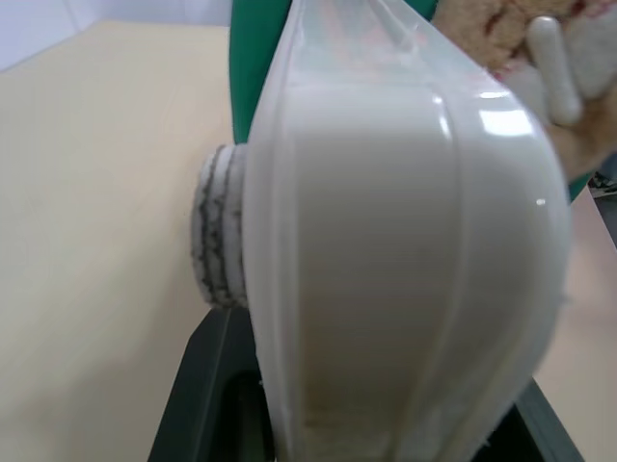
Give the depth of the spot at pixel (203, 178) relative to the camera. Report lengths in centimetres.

6.6 centimetres.

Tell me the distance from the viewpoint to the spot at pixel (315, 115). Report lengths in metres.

0.061 metres.

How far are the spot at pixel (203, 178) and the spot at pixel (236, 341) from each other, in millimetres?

29 millimetres.

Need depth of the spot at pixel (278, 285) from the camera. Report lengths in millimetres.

60 millimetres.

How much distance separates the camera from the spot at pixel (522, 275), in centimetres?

6.0 centimetres.

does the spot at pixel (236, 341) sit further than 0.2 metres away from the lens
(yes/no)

No.

